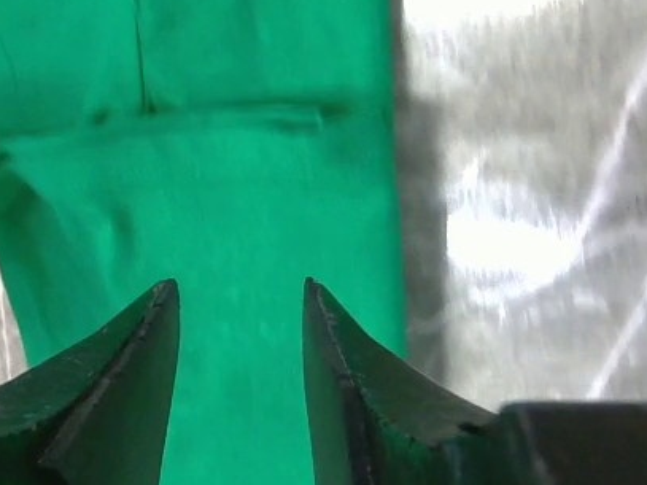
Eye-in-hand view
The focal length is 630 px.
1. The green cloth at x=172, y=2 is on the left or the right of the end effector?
Left, as far as I can tell.
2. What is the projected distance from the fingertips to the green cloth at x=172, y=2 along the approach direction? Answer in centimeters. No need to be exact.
Around 11 centimeters forward.
